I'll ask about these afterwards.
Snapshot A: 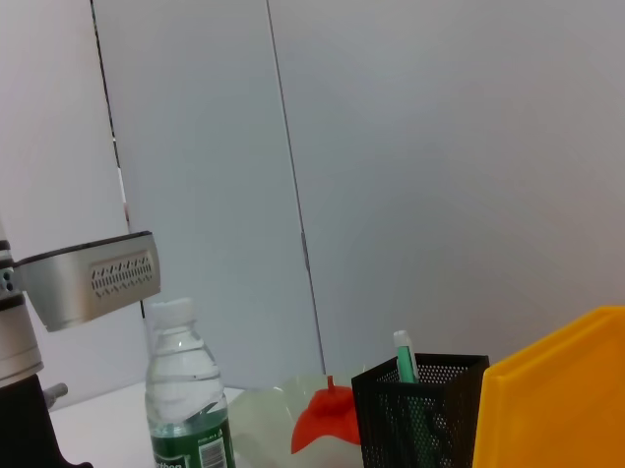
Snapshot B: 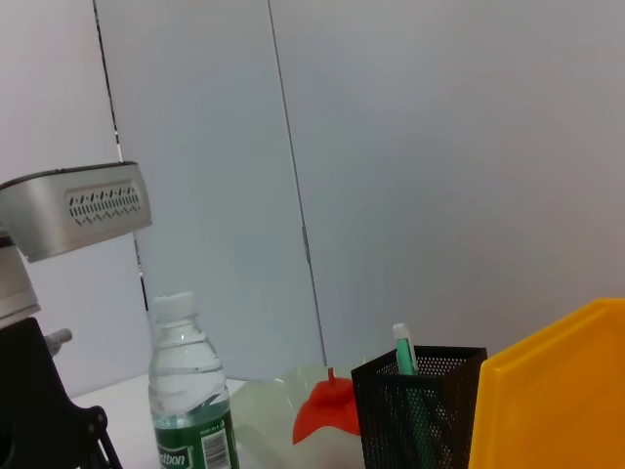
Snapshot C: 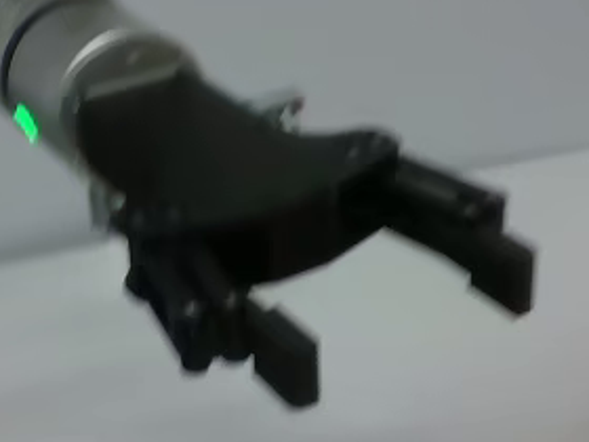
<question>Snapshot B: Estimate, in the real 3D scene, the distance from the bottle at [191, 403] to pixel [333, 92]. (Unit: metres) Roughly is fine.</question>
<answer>My estimate is 0.38 metres.</answer>
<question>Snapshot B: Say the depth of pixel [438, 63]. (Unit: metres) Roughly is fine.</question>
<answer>About 0.58 metres from the camera.</answer>
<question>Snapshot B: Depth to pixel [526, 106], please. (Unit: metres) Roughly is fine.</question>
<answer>0.53 metres or so.</answer>
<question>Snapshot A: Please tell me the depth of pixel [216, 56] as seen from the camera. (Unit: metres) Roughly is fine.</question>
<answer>Around 0.81 metres.</answer>
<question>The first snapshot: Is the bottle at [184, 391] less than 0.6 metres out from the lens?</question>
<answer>Yep</answer>
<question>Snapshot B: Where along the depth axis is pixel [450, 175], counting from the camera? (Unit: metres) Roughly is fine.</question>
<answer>That's 0.59 metres.</answer>
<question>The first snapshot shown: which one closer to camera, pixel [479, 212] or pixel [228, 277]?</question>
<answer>That would be pixel [479, 212].</answer>
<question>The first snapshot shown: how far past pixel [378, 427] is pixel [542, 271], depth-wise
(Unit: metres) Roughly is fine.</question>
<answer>That's about 0.13 metres.</answer>
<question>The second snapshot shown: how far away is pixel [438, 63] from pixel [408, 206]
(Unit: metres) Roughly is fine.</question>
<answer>approx 0.15 metres</answer>
